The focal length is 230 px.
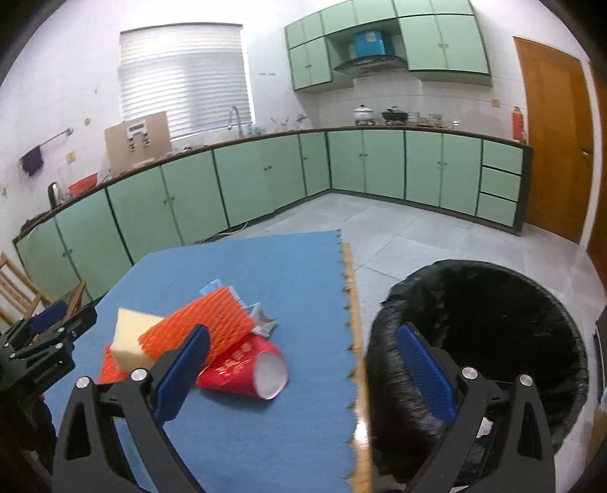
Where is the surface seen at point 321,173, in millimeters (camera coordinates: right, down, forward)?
(193, -963, 2517)

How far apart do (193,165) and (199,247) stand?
1308 mm

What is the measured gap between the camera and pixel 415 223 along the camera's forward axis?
68.14 inches

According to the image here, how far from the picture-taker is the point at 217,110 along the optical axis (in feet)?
6.389

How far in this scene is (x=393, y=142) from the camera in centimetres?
189.7

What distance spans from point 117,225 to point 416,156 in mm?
2497

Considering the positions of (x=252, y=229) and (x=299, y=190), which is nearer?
(x=252, y=229)

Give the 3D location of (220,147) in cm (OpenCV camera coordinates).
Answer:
(-66.8, -88.4, 162.5)

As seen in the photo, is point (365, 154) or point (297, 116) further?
point (297, 116)

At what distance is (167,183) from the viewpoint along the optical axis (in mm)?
1426

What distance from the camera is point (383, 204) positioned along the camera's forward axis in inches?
85.87

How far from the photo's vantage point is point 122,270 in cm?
133.4

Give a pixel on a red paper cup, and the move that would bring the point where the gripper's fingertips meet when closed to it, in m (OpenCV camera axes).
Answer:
(247, 370), offset (-0.054, 0.068, 0.066)

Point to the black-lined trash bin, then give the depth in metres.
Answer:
(493, 315), 0.310 metres

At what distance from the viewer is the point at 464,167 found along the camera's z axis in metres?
1.515

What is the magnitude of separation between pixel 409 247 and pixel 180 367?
1.561 metres

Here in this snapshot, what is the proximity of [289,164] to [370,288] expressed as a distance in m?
1.563

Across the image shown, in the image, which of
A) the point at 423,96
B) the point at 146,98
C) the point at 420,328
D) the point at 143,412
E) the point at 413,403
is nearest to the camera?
the point at 143,412

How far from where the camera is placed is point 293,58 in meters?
2.190
